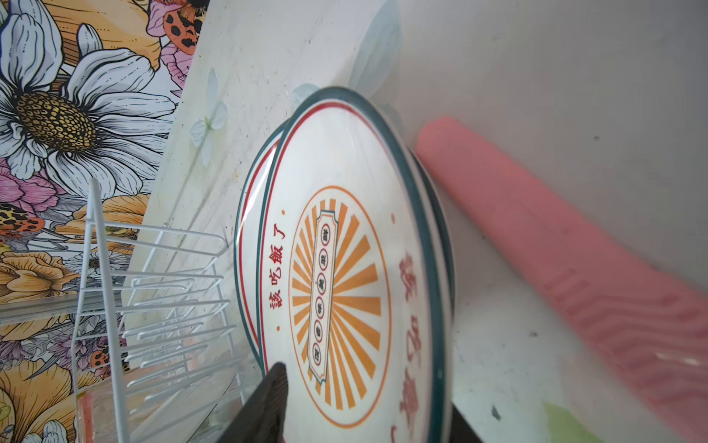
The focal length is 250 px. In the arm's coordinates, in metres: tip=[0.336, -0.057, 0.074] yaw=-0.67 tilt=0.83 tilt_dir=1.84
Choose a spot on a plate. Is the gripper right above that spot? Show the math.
Plate: pixel (355, 305)
Going straight down, the gripper lands at: (381, 351)
Error right in the picture ~ -0.022 m
Error up in the picture ~ 0.013 m
Picture right, in the arm's axes = (cos(yaw), sin(yaw)) = (cos(-0.67), sin(-0.67)) = (0.784, -0.621)
Picture up, in the arm's axes = (-sin(yaw), cos(yaw)) = (0.621, 0.784)
Move = error right * picture right + error up * picture up = -0.022 * (0.784, -0.621) + 0.013 * (0.621, 0.784) = (-0.009, 0.024) m
New position = tip + move = (0.336, -0.057) + (-0.009, 0.024) = (0.327, -0.033) m
Distance to move = sqrt((-0.009)**2 + 0.024**2) = 0.026 m
Lined up (within 0.02 m)? 0.026 >= 0.02, so no
